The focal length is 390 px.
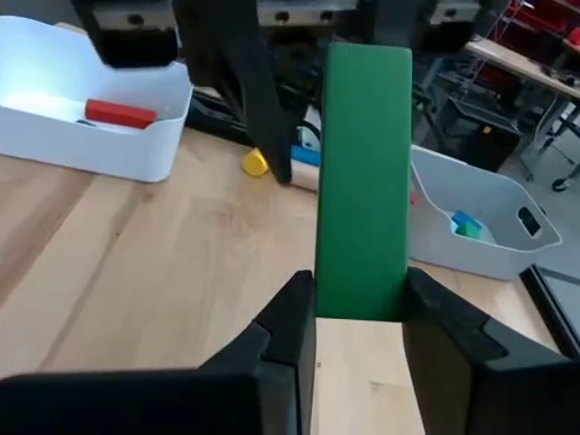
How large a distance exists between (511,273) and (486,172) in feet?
0.482

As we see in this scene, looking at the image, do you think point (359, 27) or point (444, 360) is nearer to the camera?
point (444, 360)

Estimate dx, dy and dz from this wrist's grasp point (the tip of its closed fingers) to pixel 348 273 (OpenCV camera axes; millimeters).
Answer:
(-3, -4, -6)

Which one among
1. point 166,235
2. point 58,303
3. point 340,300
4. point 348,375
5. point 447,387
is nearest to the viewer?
point 447,387

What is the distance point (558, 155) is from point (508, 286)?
14.160 ft

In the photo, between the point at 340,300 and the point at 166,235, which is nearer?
the point at 340,300

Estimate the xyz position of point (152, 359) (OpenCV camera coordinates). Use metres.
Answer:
(-0.098, 0.102, 0.288)

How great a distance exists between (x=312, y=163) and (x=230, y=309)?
246 millimetres

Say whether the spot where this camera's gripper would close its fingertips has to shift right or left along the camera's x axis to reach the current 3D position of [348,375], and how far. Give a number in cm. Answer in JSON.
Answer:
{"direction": "right", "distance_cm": 3.1}

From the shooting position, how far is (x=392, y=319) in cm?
10.1

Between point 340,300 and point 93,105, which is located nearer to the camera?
point 340,300

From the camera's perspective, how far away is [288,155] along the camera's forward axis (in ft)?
0.481

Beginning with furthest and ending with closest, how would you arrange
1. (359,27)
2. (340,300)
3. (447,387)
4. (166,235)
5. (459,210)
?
(459,210) → (166,235) → (359,27) → (340,300) → (447,387)

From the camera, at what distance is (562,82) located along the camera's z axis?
2974 mm

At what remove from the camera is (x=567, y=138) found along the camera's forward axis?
3.763m

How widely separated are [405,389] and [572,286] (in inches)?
99.22

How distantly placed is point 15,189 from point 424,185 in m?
0.474

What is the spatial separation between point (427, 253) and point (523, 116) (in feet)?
12.926

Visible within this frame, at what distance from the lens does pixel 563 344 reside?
1.401ft

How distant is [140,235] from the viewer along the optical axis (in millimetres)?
367

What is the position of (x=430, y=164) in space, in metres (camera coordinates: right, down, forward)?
(0.196, -0.073, 0.532)

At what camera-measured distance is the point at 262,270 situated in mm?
382

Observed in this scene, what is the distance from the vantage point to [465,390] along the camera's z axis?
0.060 meters

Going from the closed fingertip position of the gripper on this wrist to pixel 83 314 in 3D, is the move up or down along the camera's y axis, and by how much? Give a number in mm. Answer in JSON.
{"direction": "down", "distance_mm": 52}

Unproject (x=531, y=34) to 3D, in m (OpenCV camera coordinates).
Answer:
(2.253, -1.714, 3.490)

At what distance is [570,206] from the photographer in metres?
3.144

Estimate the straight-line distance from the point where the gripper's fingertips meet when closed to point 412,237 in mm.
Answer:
368
